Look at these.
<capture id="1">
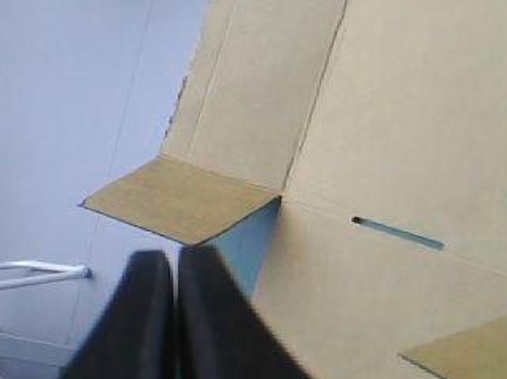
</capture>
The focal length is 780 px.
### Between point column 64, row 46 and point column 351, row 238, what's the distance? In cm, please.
roughly 280.8 cm

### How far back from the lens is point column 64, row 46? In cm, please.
roughly 306.4 cm

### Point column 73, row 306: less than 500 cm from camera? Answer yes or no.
yes

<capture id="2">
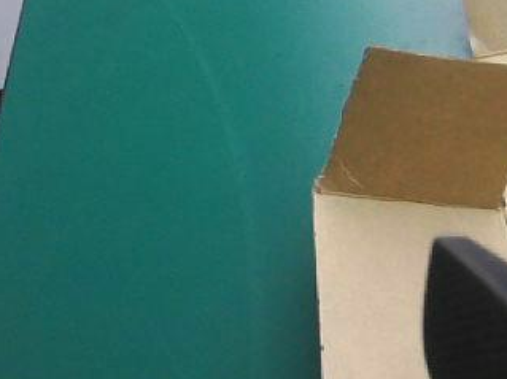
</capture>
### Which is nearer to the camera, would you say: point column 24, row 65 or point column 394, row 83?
point column 394, row 83

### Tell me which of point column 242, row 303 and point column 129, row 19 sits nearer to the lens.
point column 242, row 303

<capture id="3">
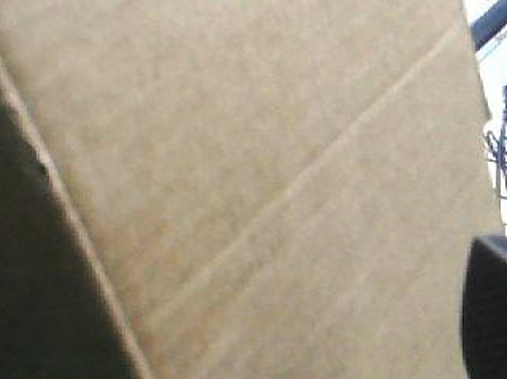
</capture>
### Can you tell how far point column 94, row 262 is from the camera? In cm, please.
roughly 10.1 cm

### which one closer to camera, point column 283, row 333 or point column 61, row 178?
point column 61, row 178

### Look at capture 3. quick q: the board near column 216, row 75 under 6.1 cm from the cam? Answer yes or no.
no

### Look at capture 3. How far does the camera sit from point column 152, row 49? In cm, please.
roughly 11.1 cm

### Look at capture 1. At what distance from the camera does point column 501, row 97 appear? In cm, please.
roughly 39.3 cm

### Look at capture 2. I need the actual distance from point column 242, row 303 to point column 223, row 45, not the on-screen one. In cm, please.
roughly 20.3 cm

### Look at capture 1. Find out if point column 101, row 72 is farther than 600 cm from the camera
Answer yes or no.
no

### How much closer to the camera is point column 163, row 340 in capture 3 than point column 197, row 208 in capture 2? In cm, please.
37.6 cm

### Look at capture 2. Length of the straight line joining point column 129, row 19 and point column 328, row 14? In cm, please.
roughly 16.4 cm

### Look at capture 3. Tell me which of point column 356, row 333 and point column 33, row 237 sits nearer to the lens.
point column 33, row 237

